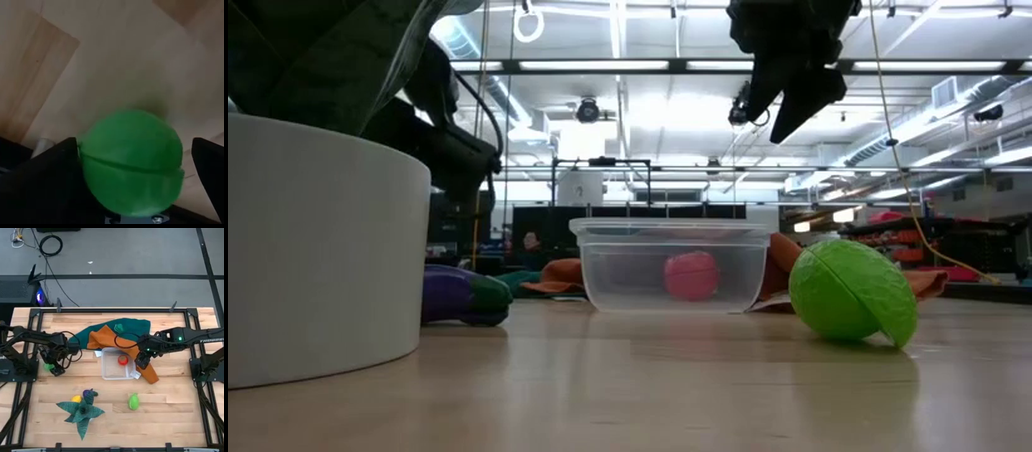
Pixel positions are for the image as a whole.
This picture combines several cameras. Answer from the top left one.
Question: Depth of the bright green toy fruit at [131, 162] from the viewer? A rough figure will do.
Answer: 0.08 meters

